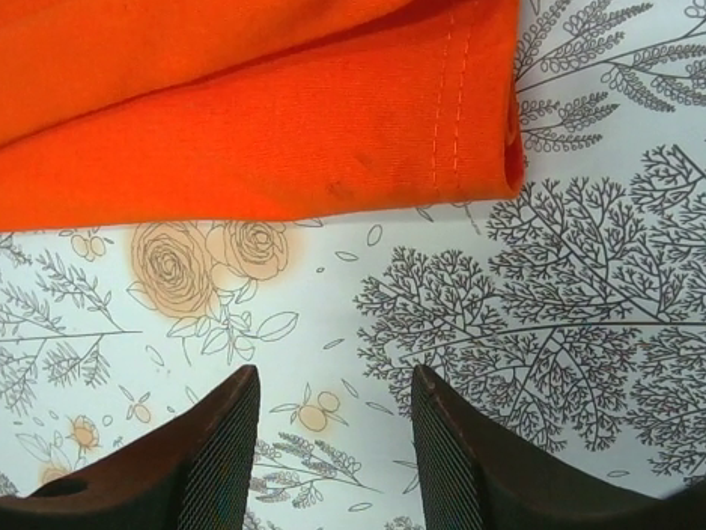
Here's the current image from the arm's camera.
Side of the orange cloth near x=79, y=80 with respect to the end effector: left or right?
[A] right [B] left
=> B
From where this photo was taken, how far away is the orange cloth?
[A] 0.485 metres [B] 0.767 metres [C] 0.306 metres [D] 0.193 metres
=> D
